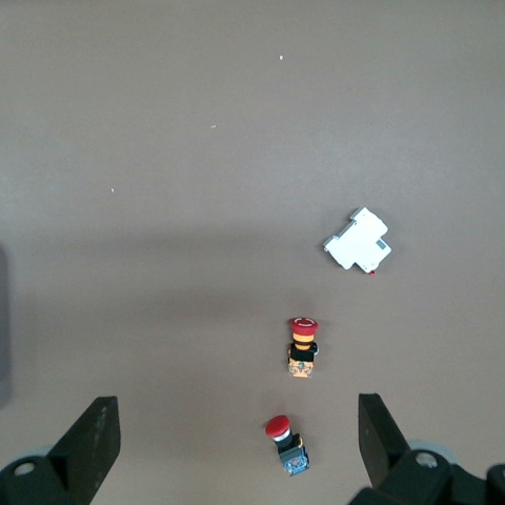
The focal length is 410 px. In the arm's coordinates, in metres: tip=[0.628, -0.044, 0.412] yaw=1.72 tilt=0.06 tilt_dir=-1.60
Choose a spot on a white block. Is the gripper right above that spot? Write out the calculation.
White block: pixel (360, 241)
Spot straight below the gripper: (271, 265)
Error right in the picture ≈ 0.117 m
Error up in the picture ≈ 0.035 m
Picture right, in the arm's axes = (cos(yaw), sin(yaw)) = (cos(1.72), sin(1.72)) = (-0.149, 0.989)
Picture up, in the arm's axes = (-sin(yaw), cos(yaw)) = (-0.989, -0.149)
Move = error right · picture right + error up · picture up = 0.117 · (-0.149, 0.989) + 0.035 · (-0.989, -0.149) = (-0.052, 0.110) m
Target = tip + move = (0.628, -0.044) + (-0.052, 0.110) = (0.576, 0.066) m
Length of the move = √((-0.052)² + 0.110²) = 0.122 m
Lined up (within 0.02 m)? 0.122 ≥ 0.02, so no
